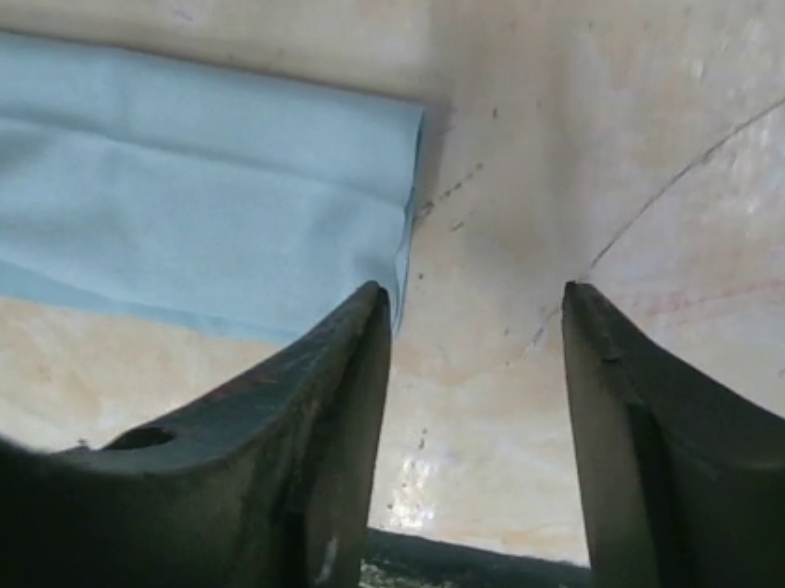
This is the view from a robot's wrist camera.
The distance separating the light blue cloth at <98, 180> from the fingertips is 9.9 cm.
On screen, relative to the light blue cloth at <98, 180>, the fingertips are lower.
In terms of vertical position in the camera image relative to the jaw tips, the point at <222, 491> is further down.
